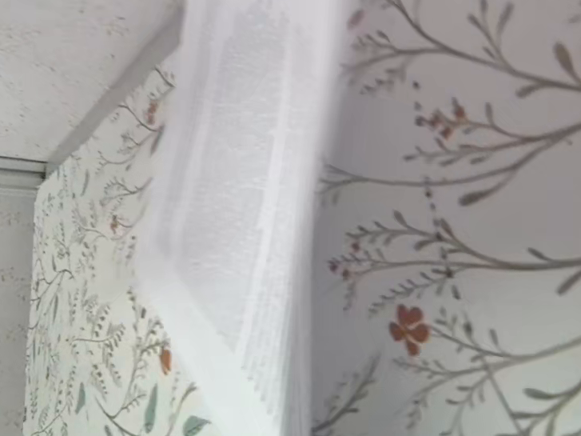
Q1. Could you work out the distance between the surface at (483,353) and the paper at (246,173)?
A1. They're about 13.6 cm apart.

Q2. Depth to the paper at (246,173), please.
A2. Its depth is about 24.7 cm.

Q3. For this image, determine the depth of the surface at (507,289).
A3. 13.9 cm, roughly.

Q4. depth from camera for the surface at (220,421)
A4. Depth: 25.0 cm.

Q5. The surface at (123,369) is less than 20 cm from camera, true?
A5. Nope

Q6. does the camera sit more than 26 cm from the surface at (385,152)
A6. Nope

